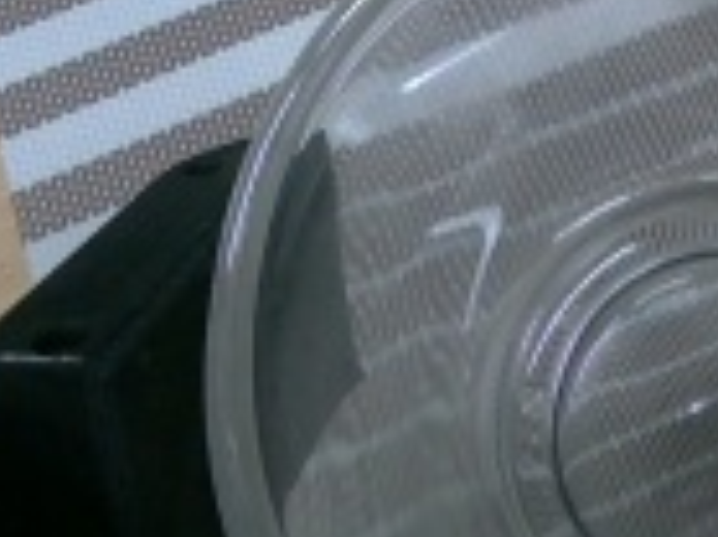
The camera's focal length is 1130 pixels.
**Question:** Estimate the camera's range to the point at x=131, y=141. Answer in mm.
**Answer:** 222

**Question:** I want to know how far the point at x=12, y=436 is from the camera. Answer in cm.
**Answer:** 7.5

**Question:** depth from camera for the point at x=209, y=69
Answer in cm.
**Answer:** 22.2

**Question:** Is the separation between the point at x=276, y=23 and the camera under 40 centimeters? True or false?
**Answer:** true

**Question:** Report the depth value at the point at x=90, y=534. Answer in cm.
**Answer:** 7.6

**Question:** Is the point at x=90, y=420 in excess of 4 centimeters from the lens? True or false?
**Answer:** true

